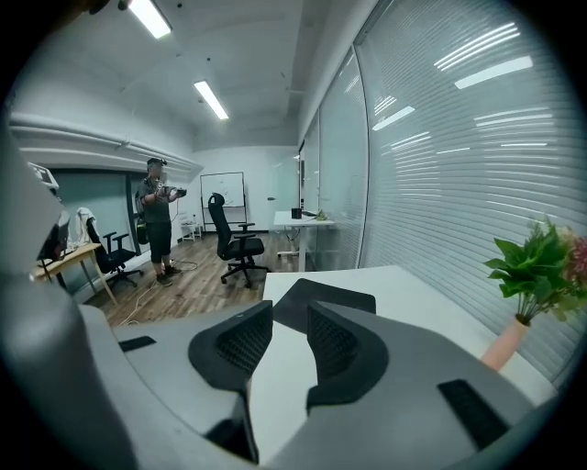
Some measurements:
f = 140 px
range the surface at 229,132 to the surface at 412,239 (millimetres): 4992
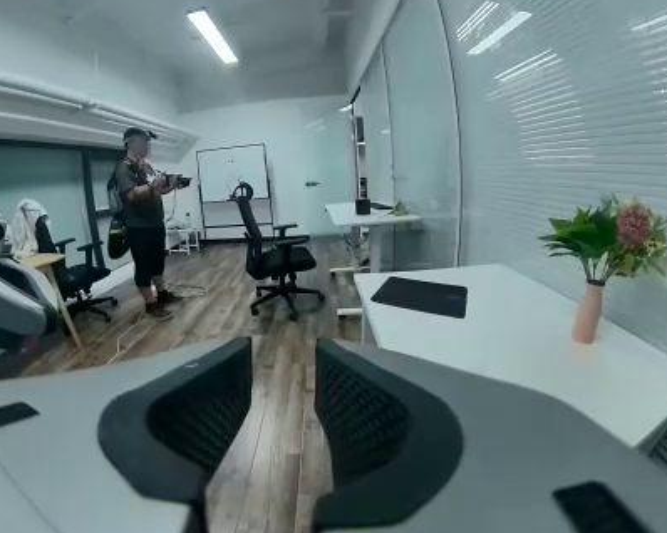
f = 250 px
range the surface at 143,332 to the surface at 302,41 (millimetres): 4945
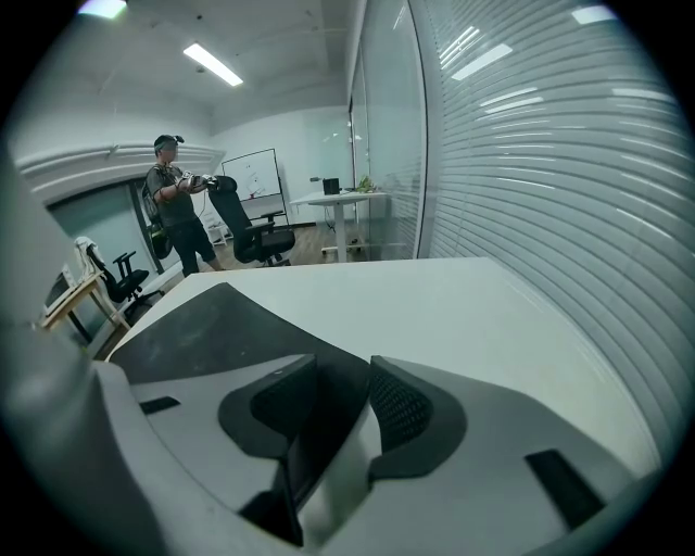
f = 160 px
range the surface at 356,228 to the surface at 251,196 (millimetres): 2459
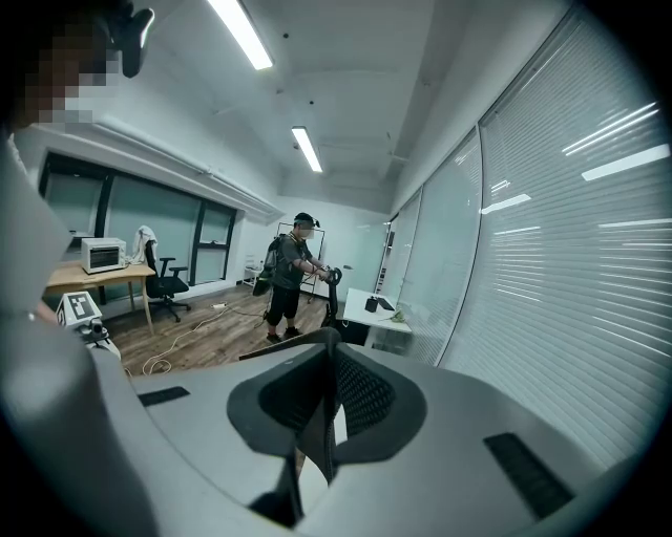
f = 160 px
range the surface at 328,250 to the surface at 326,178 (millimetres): 2118
